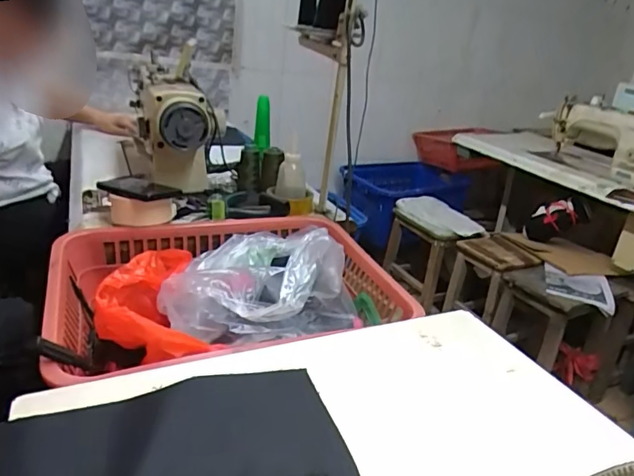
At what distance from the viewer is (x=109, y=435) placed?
41.8 centimetres

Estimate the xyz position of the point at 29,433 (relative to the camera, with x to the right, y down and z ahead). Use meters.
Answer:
(-0.247, 0.168, 0.420)

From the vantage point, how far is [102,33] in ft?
5.489

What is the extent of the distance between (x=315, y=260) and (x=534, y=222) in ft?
4.711

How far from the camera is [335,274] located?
0.666 meters

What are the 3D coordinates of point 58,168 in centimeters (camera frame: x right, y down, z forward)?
(-74.0, -19.9, 139.9)

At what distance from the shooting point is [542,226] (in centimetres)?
175.5

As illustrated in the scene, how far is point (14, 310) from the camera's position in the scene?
0.958 m

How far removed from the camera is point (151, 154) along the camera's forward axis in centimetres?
101.0

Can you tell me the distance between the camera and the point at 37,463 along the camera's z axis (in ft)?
1.287

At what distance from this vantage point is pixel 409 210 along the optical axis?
6.676 feet

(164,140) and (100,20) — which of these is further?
(100,20)

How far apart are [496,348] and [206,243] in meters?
0.536

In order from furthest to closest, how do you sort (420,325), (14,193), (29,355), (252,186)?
(14,193) → (252,186) → (29,355) → (420,325)

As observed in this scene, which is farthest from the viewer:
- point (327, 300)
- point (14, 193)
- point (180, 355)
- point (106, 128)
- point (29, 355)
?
point (106, 128)

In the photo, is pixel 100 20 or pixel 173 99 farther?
pixel 100 20

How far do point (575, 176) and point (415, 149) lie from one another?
0.979 metres

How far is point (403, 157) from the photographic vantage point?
254.1cm

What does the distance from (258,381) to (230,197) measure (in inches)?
23.79

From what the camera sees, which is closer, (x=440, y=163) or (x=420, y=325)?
(x=420, y=325)

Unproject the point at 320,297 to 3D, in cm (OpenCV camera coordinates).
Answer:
(0.4, 8.5, 69.3)

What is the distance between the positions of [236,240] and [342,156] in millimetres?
386

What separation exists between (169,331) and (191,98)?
533 mm
